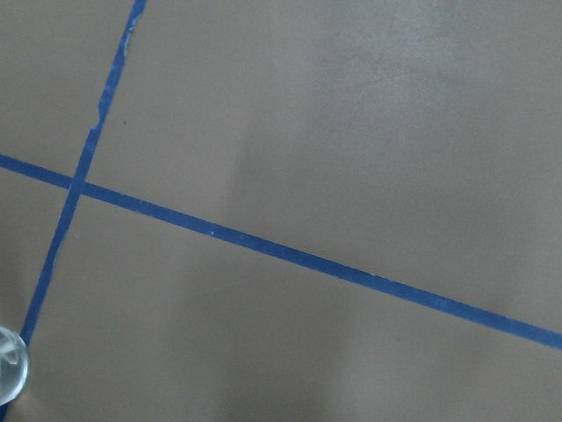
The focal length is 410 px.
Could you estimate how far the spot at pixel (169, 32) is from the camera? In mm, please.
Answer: roughly 315 mm
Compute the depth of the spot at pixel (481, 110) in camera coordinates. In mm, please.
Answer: roughly 286 mm
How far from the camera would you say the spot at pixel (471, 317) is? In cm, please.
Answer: roughly 27.8 cm
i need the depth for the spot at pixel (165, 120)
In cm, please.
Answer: roughly 30.9 cm
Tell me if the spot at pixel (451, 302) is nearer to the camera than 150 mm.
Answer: no
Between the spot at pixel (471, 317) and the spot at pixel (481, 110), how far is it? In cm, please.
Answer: roughly 14.5 cm
